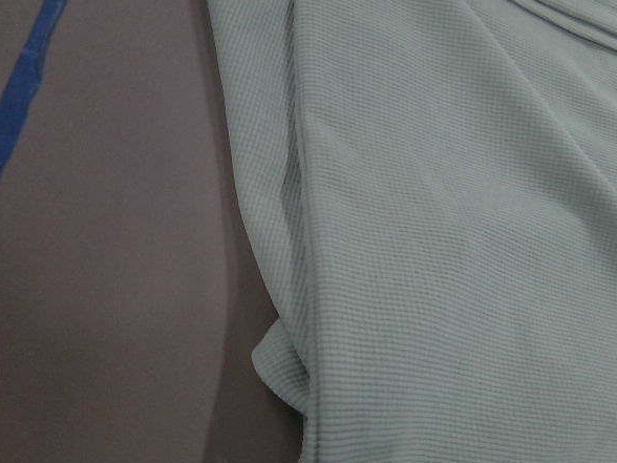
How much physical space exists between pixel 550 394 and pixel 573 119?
0.455 ft

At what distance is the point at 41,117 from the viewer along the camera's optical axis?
0.567 feet

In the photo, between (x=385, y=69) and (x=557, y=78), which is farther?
(x=557, y=78)

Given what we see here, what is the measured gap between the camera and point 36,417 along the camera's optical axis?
153mm

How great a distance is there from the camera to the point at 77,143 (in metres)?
0.17

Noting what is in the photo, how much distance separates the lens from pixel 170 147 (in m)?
0.19

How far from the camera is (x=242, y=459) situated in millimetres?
170

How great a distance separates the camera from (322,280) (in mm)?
172

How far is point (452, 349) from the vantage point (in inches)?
7.38

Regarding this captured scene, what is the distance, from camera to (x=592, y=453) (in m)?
0.21

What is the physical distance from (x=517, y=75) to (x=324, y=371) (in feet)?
0.57

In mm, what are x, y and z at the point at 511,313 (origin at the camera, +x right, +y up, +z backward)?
(87, -35, -209)

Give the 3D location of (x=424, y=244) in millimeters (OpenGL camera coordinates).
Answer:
(47, -5, -196)

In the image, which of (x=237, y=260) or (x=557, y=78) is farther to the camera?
(x=557, y=78)

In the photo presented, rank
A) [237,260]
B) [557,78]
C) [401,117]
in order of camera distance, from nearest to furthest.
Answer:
[237,260] < [401,117] < [557,78]

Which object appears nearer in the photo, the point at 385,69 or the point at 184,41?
the point at 184,41

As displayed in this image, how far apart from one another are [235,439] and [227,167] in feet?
0.33

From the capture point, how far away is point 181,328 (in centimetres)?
17.4

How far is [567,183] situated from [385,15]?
12.0 cm

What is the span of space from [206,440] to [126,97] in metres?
0.13

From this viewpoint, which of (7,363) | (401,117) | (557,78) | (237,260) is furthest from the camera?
(557,78)

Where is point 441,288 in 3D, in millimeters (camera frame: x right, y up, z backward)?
(52, -22, -192)

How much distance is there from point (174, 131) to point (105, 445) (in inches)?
4.46
